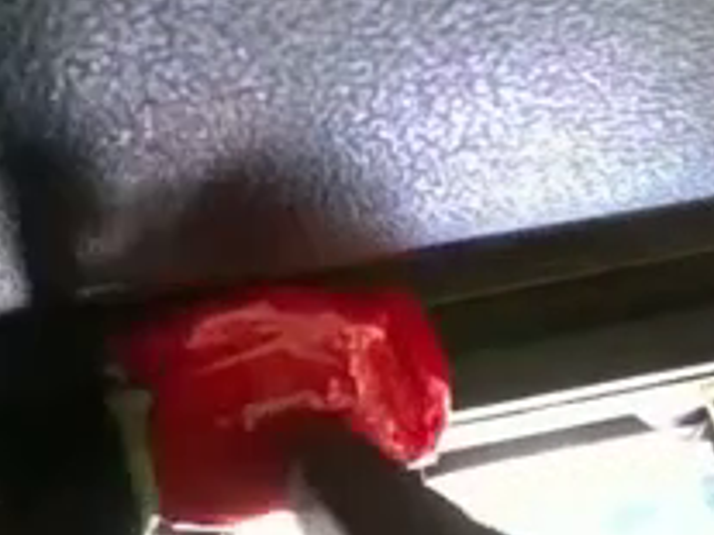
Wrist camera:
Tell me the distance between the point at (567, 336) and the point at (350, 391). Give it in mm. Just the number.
42
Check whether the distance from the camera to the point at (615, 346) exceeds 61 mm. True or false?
True.
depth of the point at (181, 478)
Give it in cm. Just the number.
9.5
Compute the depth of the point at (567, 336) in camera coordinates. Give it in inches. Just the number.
5.4
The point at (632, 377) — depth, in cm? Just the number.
13.7
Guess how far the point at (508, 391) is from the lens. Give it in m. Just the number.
0.133
